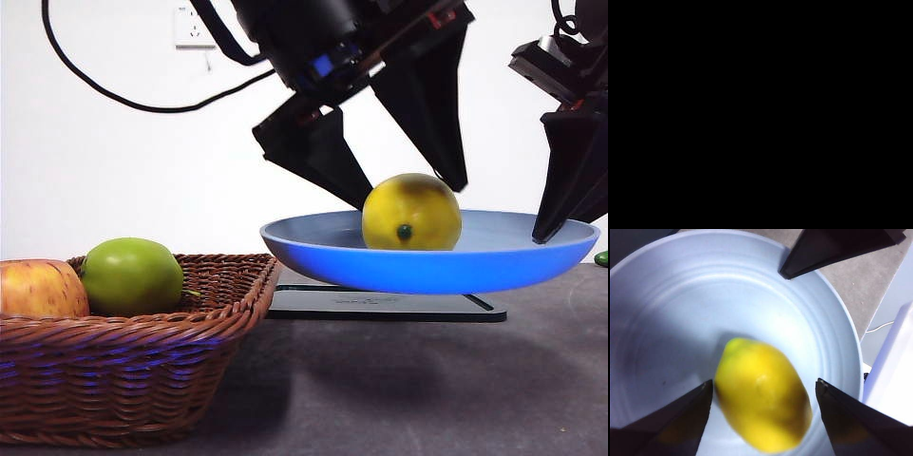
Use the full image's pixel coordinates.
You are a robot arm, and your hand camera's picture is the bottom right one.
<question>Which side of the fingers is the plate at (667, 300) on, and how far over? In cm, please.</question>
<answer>left 8.8</answer>
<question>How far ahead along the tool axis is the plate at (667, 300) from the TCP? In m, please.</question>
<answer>0.081</answer>
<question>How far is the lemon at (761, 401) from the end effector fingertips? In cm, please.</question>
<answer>1.2</answer>
